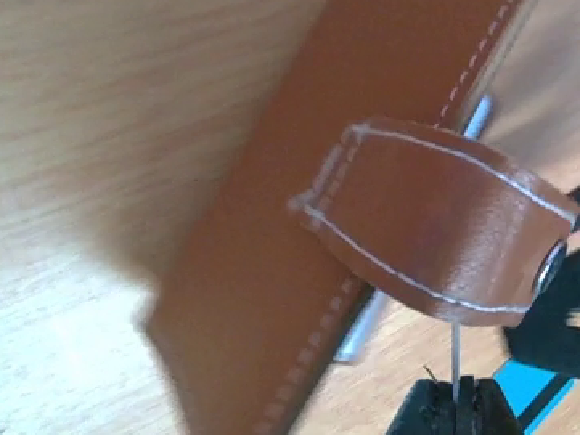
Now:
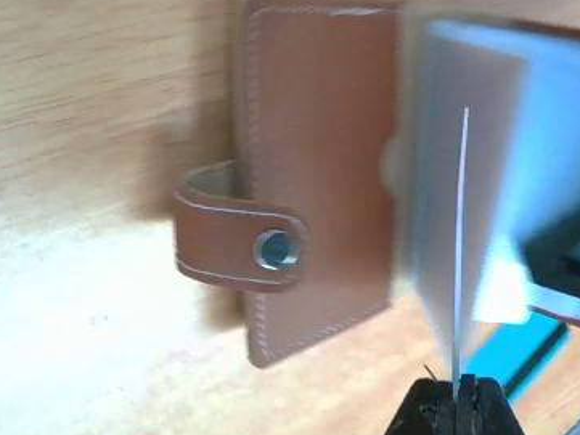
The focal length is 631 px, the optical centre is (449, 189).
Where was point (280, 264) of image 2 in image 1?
moved
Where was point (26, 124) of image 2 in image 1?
out of view
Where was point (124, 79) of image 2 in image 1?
out of view
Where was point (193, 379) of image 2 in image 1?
out of view
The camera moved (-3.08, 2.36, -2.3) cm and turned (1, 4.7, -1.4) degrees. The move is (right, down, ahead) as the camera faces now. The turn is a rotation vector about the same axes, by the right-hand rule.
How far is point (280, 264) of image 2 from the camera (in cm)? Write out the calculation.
In image 1: it moved, so can't triangulate
Estimated depth ~ 15.6 cm
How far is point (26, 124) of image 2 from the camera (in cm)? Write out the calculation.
In image 1: out of view, so can't triangulate
Estimated depth ~ 13.5 cm
